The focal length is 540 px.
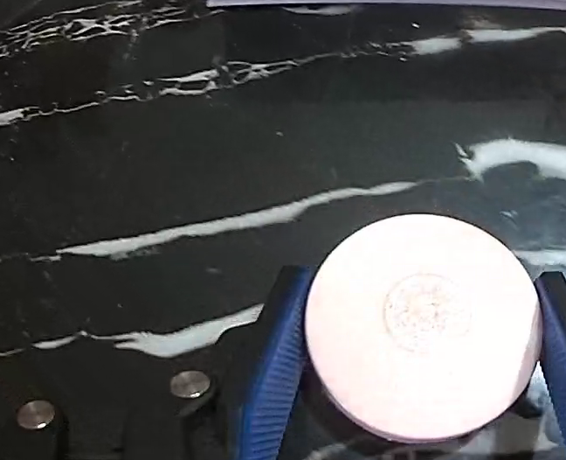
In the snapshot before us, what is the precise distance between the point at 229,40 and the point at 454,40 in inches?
3.15

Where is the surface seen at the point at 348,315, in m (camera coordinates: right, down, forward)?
(0.013, 0.017, 0.108)

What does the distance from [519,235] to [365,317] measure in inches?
2.29

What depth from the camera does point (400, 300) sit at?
10.8 cm

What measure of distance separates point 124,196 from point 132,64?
54 millimetres

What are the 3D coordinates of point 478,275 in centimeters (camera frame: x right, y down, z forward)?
(4.0, 1.0, 10.7)

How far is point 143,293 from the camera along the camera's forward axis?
14.2 cm

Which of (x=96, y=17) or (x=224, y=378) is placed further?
(x=96, y=17)

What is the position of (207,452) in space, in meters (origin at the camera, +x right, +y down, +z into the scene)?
(-0.013, 0.035, 0.079)

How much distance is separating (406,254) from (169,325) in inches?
2.55

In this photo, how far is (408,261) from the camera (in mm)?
112

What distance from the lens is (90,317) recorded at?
0.141 m

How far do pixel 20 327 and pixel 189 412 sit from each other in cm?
8.5

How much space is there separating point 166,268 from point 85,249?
27mm

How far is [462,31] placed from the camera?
0.567 ft

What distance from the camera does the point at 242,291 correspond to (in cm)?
13.9

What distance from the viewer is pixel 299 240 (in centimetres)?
14.4

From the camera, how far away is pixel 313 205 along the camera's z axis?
149 mm

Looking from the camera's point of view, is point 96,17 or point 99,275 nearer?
point 99,275

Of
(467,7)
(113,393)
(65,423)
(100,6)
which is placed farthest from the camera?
(100,6)

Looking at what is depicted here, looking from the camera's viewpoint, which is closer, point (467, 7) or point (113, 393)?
point (113, 393)

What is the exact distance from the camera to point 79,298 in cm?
14.3

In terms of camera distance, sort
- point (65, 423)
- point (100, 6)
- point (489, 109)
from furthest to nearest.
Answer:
1. point (100, 6)
2. point (489, 109)
3. point (65, 423)
